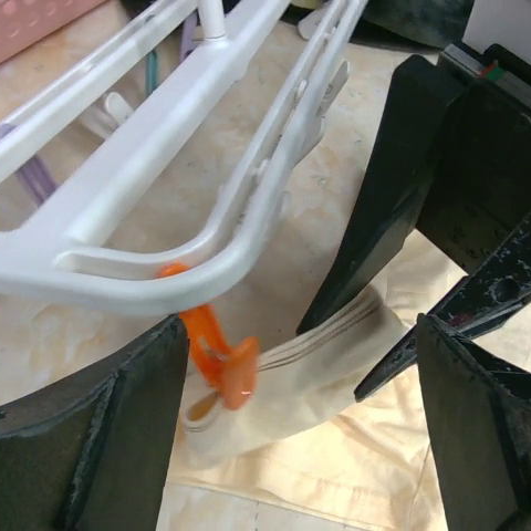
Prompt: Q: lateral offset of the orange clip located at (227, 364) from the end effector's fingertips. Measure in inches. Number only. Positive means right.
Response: -1.1

